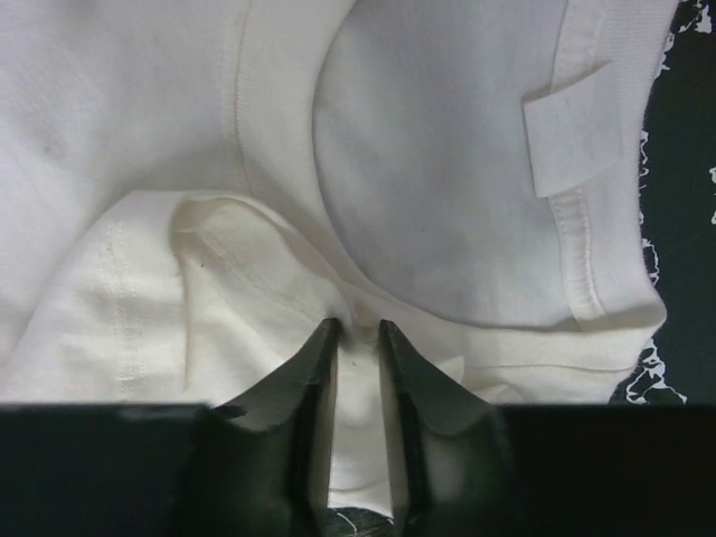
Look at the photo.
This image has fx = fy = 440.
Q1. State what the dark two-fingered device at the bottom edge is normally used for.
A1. It is used for grasping and picking up objects.

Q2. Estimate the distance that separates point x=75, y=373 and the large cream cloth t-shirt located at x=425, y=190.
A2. 12.9 cm

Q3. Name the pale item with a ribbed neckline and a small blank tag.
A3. A white t-shirt

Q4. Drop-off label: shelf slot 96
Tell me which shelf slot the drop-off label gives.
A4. The label gives shelf slot 96.

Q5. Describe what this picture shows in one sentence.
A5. A dark two-fingered gripper is over a crumpled white t-shirt lying on a dark surface with white speckled marks.

